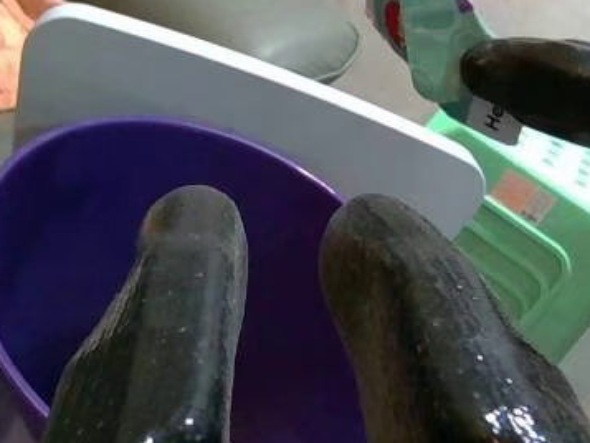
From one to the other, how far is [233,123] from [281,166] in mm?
48

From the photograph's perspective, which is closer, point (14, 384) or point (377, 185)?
point (14, 384)

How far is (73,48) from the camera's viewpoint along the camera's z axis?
17.34 inches

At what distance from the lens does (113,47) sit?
1.457 ft

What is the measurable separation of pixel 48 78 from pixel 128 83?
5.5cm

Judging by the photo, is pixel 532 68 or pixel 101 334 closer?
pixel 101 334

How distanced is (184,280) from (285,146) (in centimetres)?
43.8

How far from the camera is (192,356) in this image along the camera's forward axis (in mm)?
64

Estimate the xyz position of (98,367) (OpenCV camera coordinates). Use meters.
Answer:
(-0.019, 0.014, 0.063)

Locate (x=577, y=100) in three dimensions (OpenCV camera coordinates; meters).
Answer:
(0.087, -0.038, 0.212)

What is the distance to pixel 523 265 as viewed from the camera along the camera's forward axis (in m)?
0.738

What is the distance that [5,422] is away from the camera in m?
0.302

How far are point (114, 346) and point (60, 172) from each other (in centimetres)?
37.8

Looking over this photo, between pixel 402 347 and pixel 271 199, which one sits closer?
pixel 402 347

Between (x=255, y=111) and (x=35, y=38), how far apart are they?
16.2 cm

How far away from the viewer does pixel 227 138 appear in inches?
18.95

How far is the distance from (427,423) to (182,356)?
2.3cm

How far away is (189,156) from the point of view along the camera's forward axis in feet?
1.573

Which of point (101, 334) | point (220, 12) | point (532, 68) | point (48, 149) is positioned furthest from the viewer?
point (220, 12)

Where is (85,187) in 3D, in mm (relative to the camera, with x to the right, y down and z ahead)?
(-142, -23, 443)

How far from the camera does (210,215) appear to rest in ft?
0.300

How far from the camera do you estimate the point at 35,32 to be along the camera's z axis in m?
0.432

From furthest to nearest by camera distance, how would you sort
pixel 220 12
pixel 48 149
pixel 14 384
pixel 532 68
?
pixel 220 12 > pixel 48 149 > pixel 14 384 > pixel 532 68
